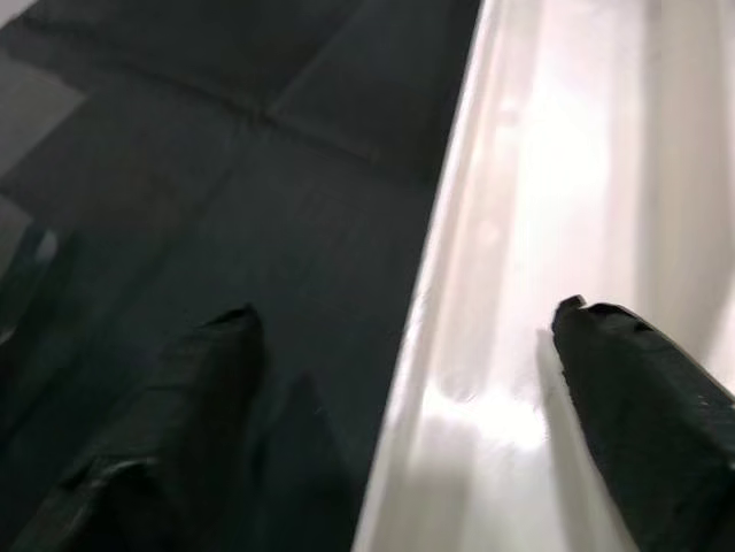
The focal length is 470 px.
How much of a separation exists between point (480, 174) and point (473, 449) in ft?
0.266

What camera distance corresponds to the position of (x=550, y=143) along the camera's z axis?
14.8cm

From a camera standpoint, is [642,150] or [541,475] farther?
[642,150]

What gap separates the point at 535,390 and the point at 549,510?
2.5 centimetres

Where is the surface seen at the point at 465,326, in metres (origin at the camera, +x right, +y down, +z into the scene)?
(0.026, 0.015, 0.124)

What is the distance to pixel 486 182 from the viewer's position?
14.4 centimetres

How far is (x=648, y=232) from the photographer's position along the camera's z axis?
0.426 feet

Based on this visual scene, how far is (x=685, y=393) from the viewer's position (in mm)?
64

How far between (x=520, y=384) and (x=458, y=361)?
0.051 feet

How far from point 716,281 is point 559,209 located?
45mm

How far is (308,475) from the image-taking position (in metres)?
0.102

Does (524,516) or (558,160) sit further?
(558,160)

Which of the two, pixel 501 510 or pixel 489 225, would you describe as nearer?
pixel 501 510

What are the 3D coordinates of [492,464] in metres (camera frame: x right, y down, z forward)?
(0.028, 0.043, 0.104)

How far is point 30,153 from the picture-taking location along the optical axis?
6.65 inches

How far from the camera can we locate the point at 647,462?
2.74 inches

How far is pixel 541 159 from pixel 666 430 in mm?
100

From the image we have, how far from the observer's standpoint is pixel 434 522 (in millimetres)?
101

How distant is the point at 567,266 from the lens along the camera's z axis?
0.132 meters

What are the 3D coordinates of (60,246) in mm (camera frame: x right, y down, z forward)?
(-98, -8, 147)
